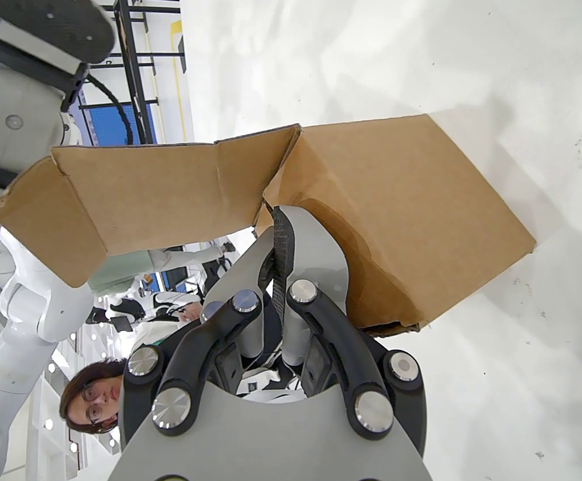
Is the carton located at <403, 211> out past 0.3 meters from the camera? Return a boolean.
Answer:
False
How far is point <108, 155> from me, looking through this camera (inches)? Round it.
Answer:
4 inches
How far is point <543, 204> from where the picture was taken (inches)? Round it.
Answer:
4 inches
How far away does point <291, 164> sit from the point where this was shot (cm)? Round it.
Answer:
13 centimeters
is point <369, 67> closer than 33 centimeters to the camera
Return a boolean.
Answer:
True
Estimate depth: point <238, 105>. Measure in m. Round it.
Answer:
0.33 meters
